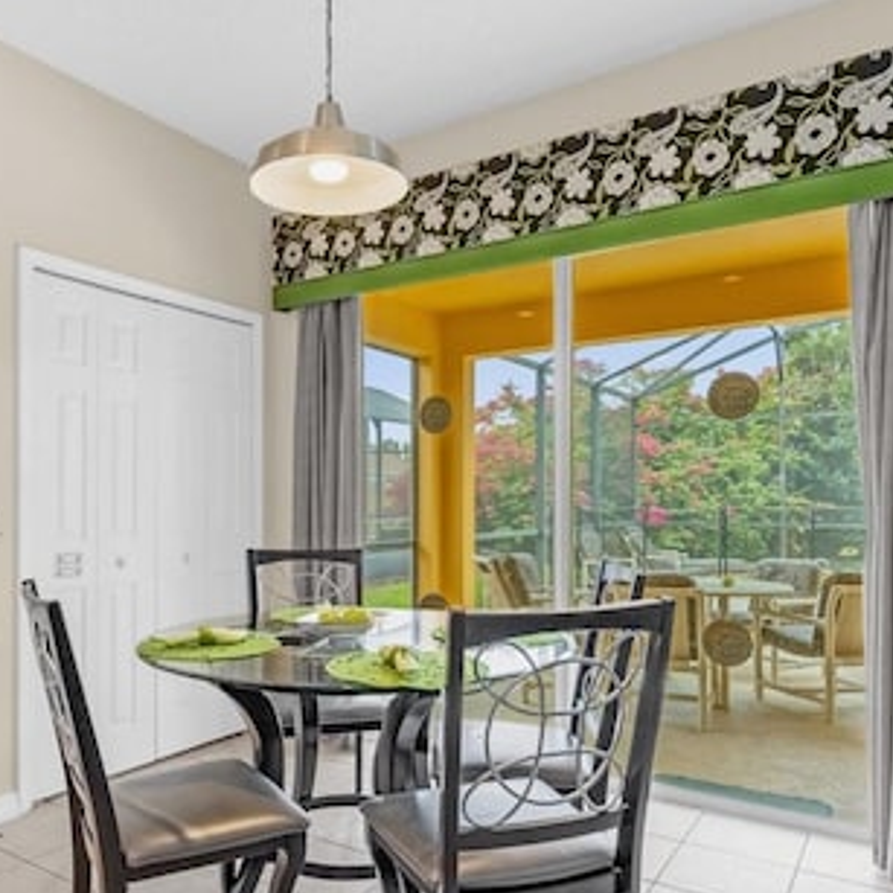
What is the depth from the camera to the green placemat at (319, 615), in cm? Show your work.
Edge pixels: (269, 616), (373, 616)
Physical size parallel to the image plane ≈ 33.8 cm
Apparent size = 373 − 269 = 104 px
Focal length ≈ 830 px
Distance from the camera = focal length × physical size ÷ apparent size = 830 × 33.8 ÷ 104 = 269.7 cm
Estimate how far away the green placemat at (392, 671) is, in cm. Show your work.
Edge pixels: (325, 667), (444, 669)
Physical size parallel to the image plane ≈ 27.9 cm
Apparent size = √((444 − 325)² + (669 − 667)²) = 119 px
Distance from the camera = focal length × physical size ÷ apparent size = 830 × 27.9 ÷ 119 = 194.6 cm
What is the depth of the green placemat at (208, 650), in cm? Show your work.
Edge pixels: (137, 652), (280, 646)
Physical size parallel to the image plane ≈ 38.5 cm
Apparent size = √((280 − 137)² + (652 − 646)²) = 143 px
Distance from the camera = focal length × physical size ÷ apparent size = 830 × 38.5 ÷ 143 = 223.5 cm
